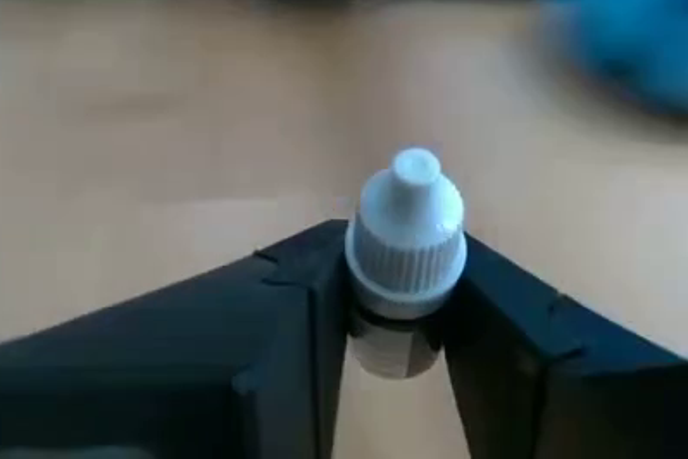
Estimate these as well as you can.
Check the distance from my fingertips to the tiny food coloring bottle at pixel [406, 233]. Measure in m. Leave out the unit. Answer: 0.03
